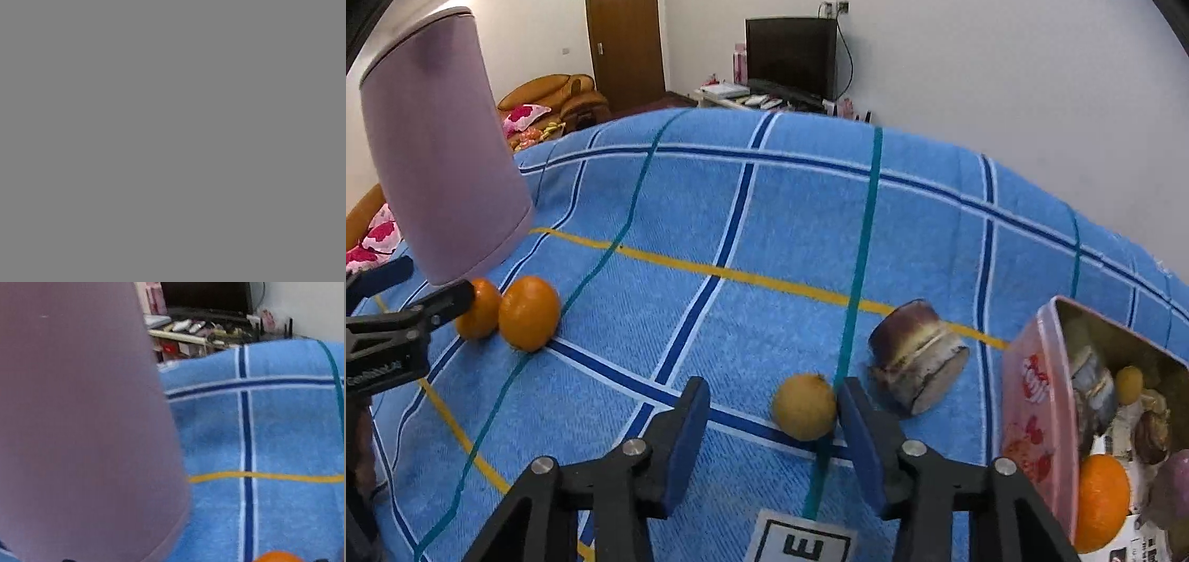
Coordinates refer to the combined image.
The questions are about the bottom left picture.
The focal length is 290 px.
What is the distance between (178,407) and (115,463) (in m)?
0.13

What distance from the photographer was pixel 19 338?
0.08 m

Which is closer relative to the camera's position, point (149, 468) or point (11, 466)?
point (11, 466)

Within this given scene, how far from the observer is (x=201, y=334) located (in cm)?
159.4

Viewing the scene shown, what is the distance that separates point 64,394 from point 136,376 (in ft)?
0.12

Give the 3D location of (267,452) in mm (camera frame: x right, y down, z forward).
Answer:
(71, 22, 203)

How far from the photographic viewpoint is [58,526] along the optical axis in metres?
0.12

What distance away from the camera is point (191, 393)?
0.24 m

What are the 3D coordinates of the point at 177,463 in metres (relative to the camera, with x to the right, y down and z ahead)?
(0.003, 0.024, 0.165)

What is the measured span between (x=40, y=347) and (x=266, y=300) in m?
1.68

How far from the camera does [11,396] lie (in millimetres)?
88

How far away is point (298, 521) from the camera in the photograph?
0.15 metres

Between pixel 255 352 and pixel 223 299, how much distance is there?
152.8 cm

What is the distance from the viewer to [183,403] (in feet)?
0.79

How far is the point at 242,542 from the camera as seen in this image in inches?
5.89

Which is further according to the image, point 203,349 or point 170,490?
point 203,349

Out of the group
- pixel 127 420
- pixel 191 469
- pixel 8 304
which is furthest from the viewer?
pixel 191 469
